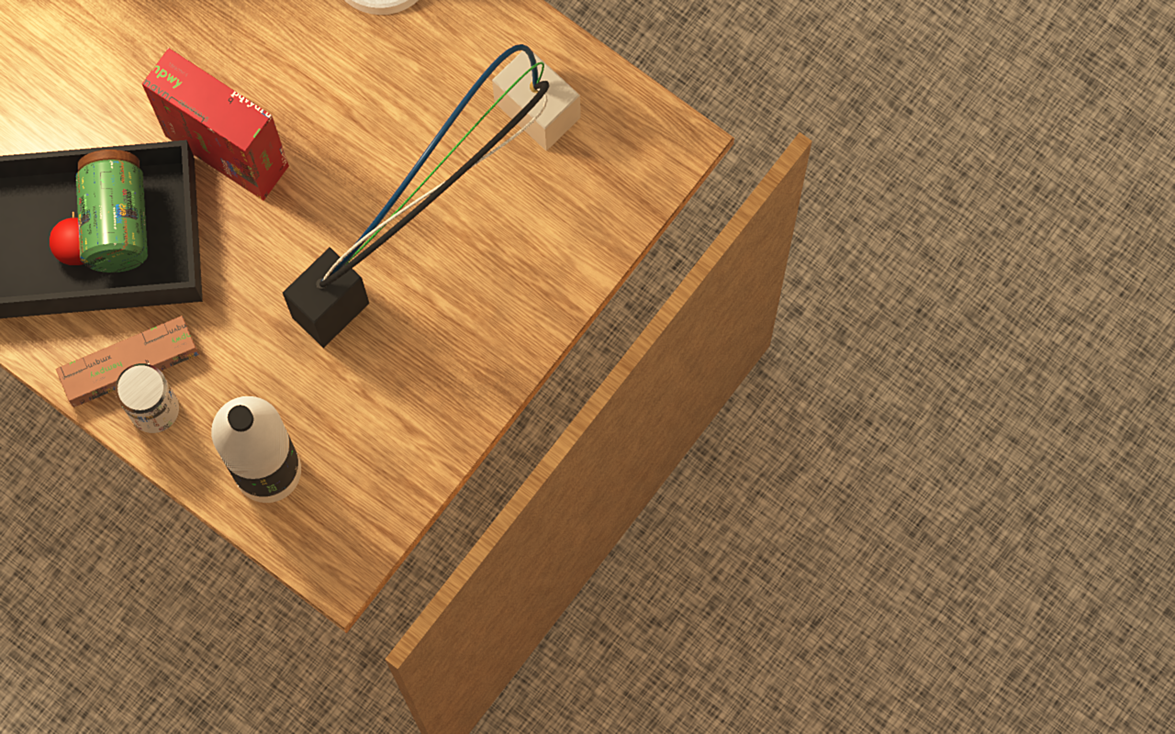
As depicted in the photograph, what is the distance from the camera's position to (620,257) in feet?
13.469

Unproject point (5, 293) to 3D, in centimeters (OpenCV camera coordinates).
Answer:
(-76.8, -9.7, 409.7)

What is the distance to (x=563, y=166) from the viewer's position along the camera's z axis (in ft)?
13.568

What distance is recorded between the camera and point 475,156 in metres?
3.820

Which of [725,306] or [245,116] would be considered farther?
[725,306]

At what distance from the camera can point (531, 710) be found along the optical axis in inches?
192.06

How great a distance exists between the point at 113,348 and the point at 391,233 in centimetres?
45.0

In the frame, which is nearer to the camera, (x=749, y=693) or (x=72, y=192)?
(x=72, y=192)

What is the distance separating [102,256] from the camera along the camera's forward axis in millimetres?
3996

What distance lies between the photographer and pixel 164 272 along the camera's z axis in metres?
4.102

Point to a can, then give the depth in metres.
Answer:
(147, 397), 3.939 metres

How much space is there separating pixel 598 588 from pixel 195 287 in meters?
1.132

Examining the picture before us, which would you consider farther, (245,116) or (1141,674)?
(1141,674)

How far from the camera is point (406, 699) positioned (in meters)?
4.158

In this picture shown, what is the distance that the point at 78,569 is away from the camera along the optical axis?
16.197 ft

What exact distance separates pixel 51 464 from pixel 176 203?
3.223 ft

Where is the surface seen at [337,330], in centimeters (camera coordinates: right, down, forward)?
(-32.7, -4.7, 406.6)

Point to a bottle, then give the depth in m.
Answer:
(256,449), 3.786 m

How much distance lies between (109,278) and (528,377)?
1.867 ft
